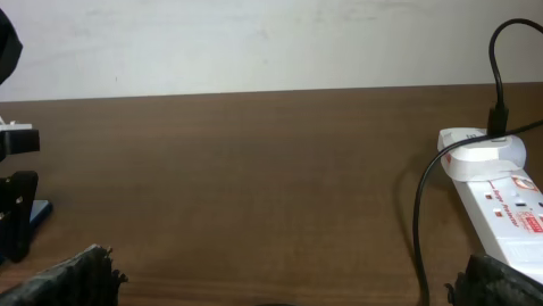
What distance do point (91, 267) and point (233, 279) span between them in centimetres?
22.9

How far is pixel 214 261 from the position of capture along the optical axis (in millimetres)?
323

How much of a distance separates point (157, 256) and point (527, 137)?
0.444 meters

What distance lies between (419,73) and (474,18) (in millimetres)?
111

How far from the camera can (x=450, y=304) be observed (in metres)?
0.266

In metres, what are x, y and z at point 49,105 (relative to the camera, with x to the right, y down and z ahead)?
(-0.390, -0.085, 0.662)

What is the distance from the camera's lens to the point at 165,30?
59.0cm

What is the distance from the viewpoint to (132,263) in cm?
33.0

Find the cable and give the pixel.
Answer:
[416,226]

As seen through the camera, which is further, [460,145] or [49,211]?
[49,211]

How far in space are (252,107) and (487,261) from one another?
1.677 ft

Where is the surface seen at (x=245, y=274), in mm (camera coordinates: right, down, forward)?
(-20, 99, 308)

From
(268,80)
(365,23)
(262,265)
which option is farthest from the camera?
(268,80)

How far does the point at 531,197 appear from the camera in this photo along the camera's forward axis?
0.311 meters

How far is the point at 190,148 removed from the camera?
49.0 centimetres

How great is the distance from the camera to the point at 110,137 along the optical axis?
1.756 ft

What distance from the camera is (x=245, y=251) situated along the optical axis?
0.328 metres

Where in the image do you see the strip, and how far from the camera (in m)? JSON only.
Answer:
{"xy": [520, 217], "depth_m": 0.292}
